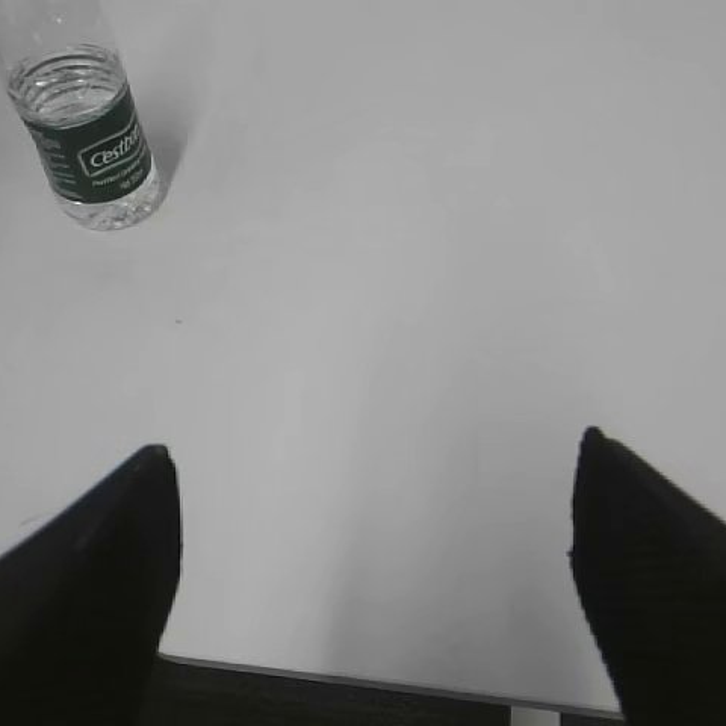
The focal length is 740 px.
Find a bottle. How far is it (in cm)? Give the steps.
Position in the image: (79, 129)
Edges: (25, 125), (131, 89)
Span in the image = √((131 - 25)² + (125 - 89)²) = 112 px
Real span ≈ 5.4 cm
Distance from the camera = focal length × real span / span in the image = 740 × 5.4 / 112 = 35.7 cm
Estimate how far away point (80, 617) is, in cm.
8.4
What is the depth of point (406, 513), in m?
0.34
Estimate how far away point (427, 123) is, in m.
0.49
